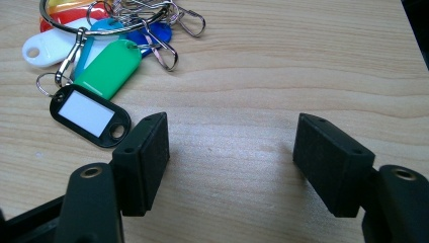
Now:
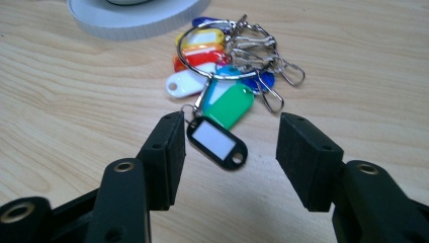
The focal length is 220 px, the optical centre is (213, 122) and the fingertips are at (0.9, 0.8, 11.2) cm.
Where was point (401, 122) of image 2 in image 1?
[314, 64]
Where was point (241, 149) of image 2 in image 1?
[121, 119]
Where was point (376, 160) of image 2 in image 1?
[289, 109]
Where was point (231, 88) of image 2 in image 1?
[110, 45]
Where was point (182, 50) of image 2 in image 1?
[48, 5]
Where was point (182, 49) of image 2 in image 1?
[49, 5]
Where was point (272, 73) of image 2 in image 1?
[167, 24]
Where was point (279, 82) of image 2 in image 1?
[179, 35]
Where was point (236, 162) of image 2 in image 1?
[116, 137]
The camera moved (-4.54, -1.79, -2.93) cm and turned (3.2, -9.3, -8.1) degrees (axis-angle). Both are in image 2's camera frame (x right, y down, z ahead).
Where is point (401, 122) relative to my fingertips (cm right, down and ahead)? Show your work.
Match in image 1: (314, 64)
Lens distortion: small
Without the rotation = (314, 64) rotated by (-3.2, 9.3, 8.1) degrees = (367, 91)
Parallax in x = 367 − 401 = -34 px
Pixels from centre = 367 − 213 = 154 px
Depth = (focal length × move right − pixels from centre × move ahead) ÷ parallax = (220 × (-4.54) − 154 × (-2.93)) ÷ (-34) = (-998.8 − (-451.22)) ÷ (-34) = -547.58 ÷ (-34) = 16.1 cm
Right of the camera = (x − centre x) × depth ÷ focal length = (401 − 213) × 16.1 ÷ 220 = 13.8 cm
Down from the camera = (y − centre y) × depth ÷ focal length = (122 − 122) × 16.1 ÷ 220 = 0.0 cm
Offset = (right, down, depth) − fingertips = (13.8, 0.0, 16.1) − (0.9, 0.8, 11.2) = (12.9, -0.8, 4.9) cm
Between the fingers? no
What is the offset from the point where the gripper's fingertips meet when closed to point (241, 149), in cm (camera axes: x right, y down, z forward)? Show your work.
Match in image 1: (121, 119)
Lens distortion: small
Without the rotation = (121, 119) rotated by (-3.2, 9.3, 8.1) degrees = (161, 121)
Parallax in x = 161 − 241 = -80 px
Pixels from centre = 161 − 213 = -52 px
Depth = (focal length × move right − pixels from centre × move ahead) ÷ parallax = (220 × (-4.54) − (-52) × (-2.93)) ÷ (-80) = (-998.8 − 152.36) ÷ (-80) = -1151.16 ÷ (-80) = 14.4 cm
Right of the camera = (x − centre x) × depth ÷ focal length = (241 − 213) × 14.4 ÷ 220 = 1.8 cm
Down from the camera = (y − centre y) × depth ÷ focal length = (149 − 122) × 14.4 ÷ 220 = 1.8 cm
Offset = (right, down, depth) − fingertips = (1.8, 1.8, 14.4) − (0.9, 0.8, 11.2) = (0.9, 1.0, 3.2) cm
Between the fingers? no
